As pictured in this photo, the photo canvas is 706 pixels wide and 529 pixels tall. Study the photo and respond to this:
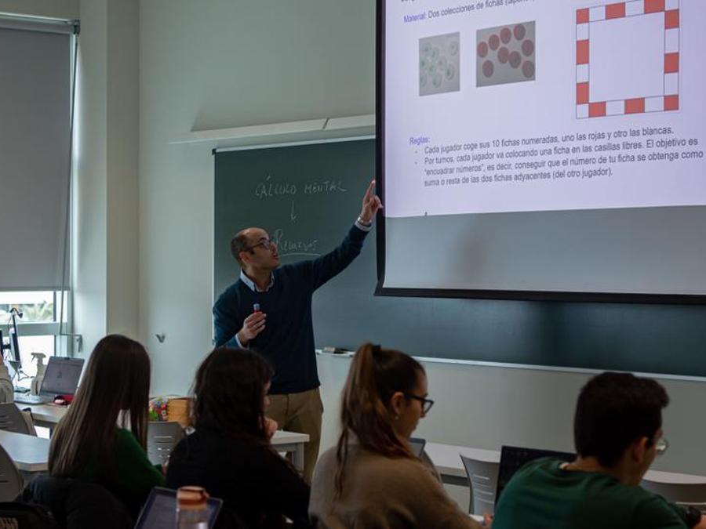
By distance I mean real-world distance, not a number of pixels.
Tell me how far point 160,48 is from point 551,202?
3.65 m

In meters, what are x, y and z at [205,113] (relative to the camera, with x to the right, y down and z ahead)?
(-1.01, -1.04, 7.13)

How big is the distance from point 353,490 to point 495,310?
3.13 metres

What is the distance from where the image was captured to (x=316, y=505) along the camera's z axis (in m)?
2.58

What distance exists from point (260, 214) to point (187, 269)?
34.9 inches

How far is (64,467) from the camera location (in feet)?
9.54

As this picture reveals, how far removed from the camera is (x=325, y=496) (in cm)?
255

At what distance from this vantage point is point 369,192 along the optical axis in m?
5.26

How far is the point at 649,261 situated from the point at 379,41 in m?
1.88

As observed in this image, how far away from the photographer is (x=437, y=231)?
17.8 ft

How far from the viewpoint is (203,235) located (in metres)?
7.12

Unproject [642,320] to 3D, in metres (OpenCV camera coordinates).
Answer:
(1.36, 0.26, 4.95)

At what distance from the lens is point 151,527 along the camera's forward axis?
2.45 metres

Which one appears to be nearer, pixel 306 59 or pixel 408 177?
pixel 408 177

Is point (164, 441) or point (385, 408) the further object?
point (164, 441)

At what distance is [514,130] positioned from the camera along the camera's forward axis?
5049 millimetres

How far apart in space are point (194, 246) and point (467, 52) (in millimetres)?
2737

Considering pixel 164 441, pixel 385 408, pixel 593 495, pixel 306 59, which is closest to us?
pixel 593 495

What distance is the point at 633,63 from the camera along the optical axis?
4617 millimetres

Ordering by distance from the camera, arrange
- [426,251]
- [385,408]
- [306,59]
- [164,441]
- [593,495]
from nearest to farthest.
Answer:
1. [593,495]
2. [385,408]
3. [164,441]
4. [426,251]
5. [306,59]

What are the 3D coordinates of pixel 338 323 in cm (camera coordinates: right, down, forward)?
(-9, 35, 623)

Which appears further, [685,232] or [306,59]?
[306,59]

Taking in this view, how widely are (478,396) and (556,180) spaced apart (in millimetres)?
1335
